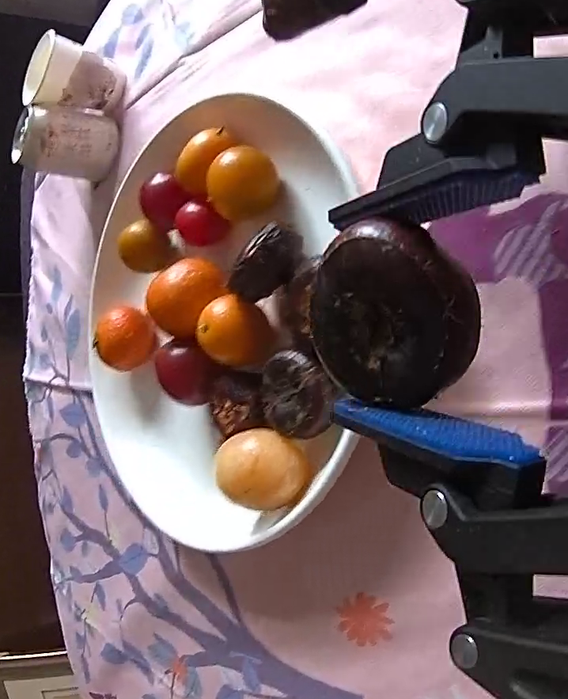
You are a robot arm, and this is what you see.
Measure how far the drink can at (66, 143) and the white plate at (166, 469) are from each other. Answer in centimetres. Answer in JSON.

{"answer_cm": 28.5}

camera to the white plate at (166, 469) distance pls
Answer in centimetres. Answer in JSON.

{"answer_cm": 30.2}

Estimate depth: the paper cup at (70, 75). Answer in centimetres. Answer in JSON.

{"answer_cm": 34.9}

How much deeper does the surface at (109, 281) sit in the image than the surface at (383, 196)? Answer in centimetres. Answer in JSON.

{"answer_cm": 25.1}

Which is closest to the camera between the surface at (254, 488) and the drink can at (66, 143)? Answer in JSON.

{"answer": "surface at (254, 488)"}

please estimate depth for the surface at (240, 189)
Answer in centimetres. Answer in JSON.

{"answer_cm": 22.7}

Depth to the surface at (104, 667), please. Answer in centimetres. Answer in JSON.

{"answer_cm": 40.8}

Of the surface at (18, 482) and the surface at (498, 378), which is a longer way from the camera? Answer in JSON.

{"answer": "surface at (18, 482)"}

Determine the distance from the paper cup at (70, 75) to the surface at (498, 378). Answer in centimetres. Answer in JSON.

{"answer_cm": 40.6}

